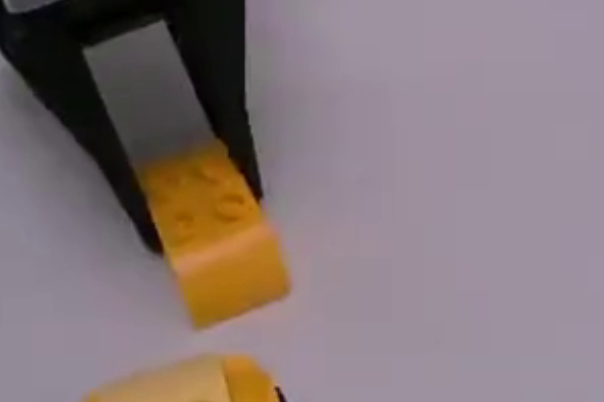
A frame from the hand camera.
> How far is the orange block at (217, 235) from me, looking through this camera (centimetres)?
24.1 centimetres or so.
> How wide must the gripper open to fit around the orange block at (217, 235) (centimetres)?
Maybe 3.1 centimetres.
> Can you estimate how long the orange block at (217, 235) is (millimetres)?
Around 54 millimetres long.
